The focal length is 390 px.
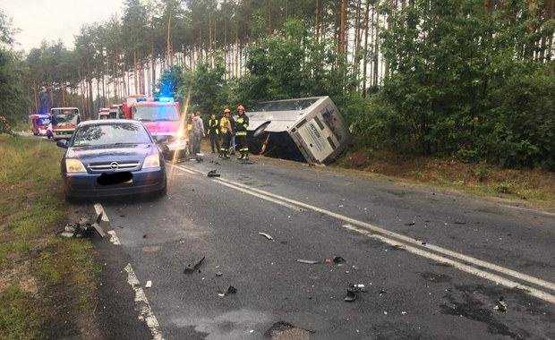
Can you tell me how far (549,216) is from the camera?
6168mm

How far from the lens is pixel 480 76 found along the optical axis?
11.2m

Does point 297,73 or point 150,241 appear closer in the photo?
point 150,241

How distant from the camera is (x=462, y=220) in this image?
5.84 meters

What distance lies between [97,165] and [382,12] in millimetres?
9562

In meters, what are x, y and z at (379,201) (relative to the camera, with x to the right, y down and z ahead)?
(1.88, 0.59, 7.27)

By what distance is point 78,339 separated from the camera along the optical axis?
276cm

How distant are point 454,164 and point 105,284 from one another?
10665 mm

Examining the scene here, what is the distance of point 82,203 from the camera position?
7.32 metres

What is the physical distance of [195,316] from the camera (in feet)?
10.0

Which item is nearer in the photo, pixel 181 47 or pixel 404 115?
pixel 404 115

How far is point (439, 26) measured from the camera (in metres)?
11.5

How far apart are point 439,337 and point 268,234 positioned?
9.20 ft

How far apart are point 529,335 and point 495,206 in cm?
475

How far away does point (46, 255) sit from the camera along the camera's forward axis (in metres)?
4.49

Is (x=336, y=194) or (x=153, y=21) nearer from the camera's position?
(x=336, y=194)

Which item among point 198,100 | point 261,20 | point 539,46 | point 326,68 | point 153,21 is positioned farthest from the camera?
point 153,21

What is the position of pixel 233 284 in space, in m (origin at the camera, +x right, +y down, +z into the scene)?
(-0.41, 1.07, 3.67)

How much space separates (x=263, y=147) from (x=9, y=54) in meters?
20.9

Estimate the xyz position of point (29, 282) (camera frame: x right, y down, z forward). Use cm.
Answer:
(-238, 108, 378)

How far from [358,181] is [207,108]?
66.2 feet

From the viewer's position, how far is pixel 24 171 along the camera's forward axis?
13398mm

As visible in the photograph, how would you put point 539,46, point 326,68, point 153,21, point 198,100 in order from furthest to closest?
point 153,21
point 198,100
point 326,68
point 539,46
